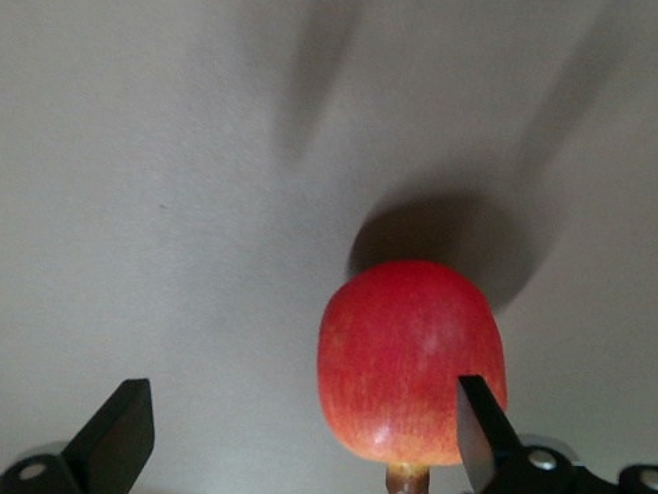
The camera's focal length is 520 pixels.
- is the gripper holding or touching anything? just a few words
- not gripping anything; contact is unclear
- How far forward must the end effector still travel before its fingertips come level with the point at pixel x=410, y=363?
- 0.6 cm
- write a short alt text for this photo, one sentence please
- a red and yellow apple-like fruit near two black gripper fingers, over a plain light grey surface.
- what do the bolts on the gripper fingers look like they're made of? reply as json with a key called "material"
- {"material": "metal"}
